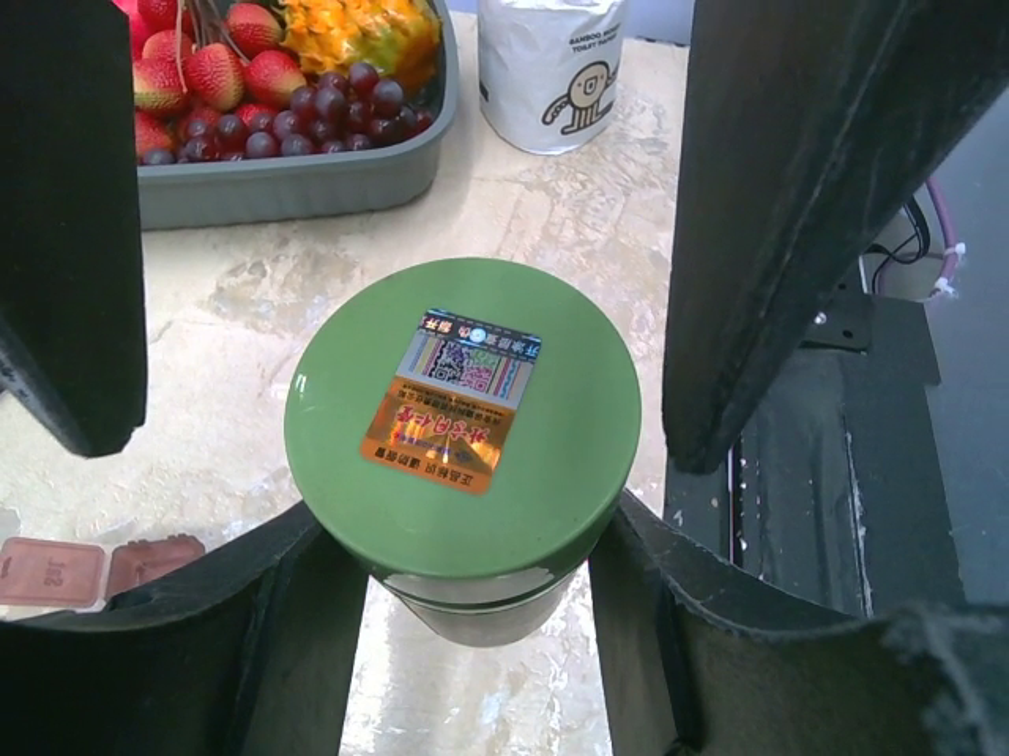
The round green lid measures 2.0 inches across.
